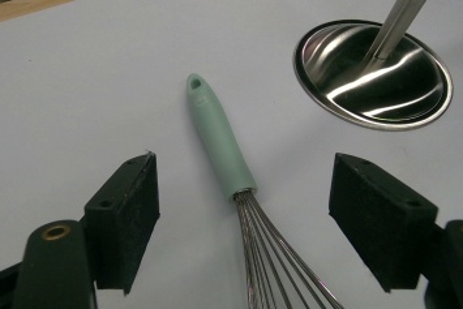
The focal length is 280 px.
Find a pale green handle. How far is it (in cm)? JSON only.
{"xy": [210, 120], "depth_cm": 21.6}
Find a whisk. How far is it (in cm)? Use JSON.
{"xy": [287, 290], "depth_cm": 17.5}
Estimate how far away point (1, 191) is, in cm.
20.9
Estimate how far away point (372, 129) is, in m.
0.239
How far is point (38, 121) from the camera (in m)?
0.241
